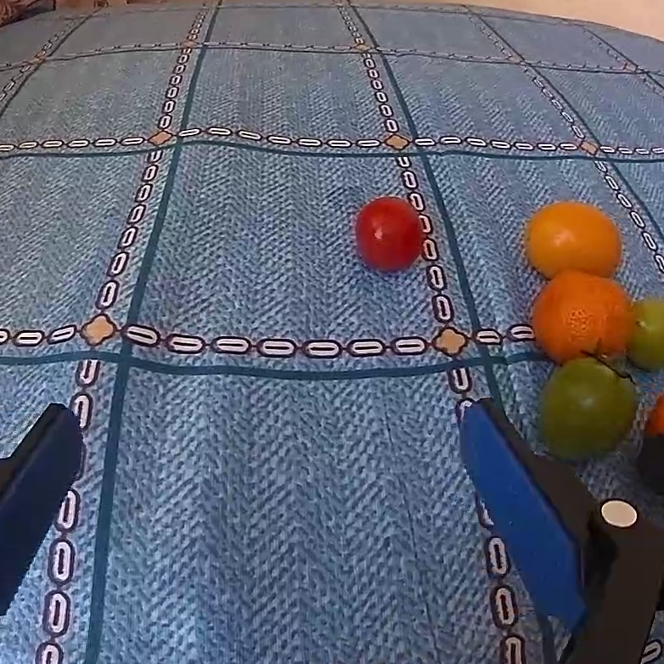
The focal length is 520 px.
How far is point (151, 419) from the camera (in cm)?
15.9
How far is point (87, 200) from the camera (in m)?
0.238
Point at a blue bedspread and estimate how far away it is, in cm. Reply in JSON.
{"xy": [268, 597], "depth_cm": 12.1}
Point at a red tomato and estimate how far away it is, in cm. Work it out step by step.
Location: (386, 226)
Endpoints: (382, 197), (395, 270)
Span in the image = sqrt((395 - 382)^2 + (270 - 197)^2) = 74 px
Physical span: about 2.9 cm
Distance = focal length * physical span / span in the image = 520 * 2.9 / 74 = 20.4 cm
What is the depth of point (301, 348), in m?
0.181
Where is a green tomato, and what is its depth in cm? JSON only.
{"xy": [589, 402], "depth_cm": 13.1}
